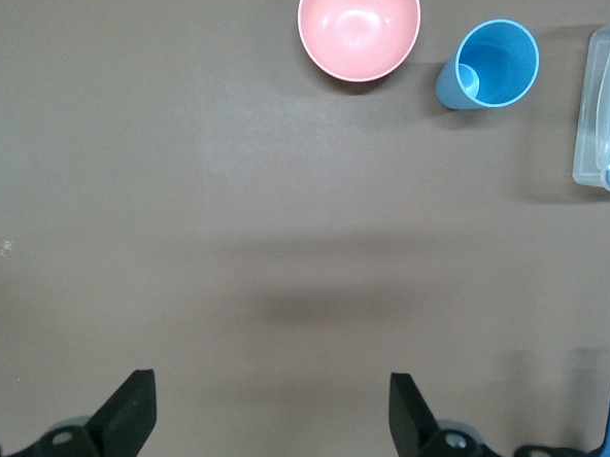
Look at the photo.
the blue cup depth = 18.3 in
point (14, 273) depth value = 21.2 in
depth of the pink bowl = 18.9 in
